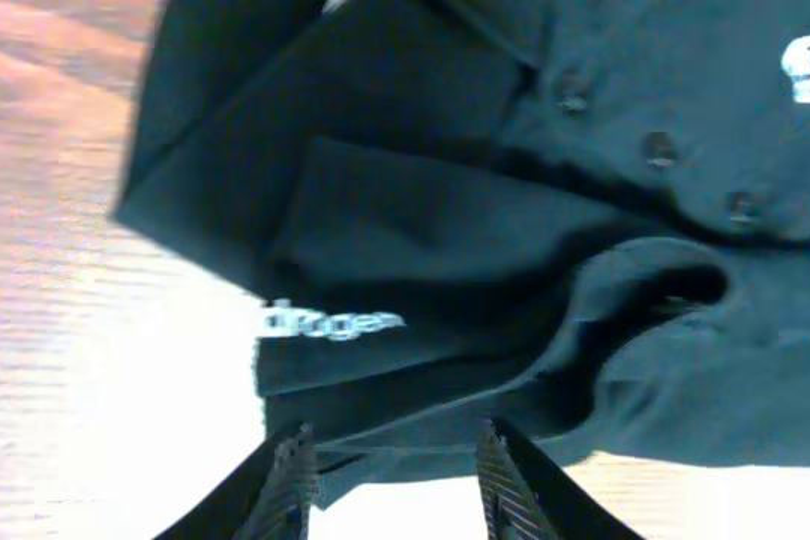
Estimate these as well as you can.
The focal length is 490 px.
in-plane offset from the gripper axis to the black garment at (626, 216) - Right by 0.069 m and up by 0.023 m
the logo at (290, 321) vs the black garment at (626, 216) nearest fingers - The logo
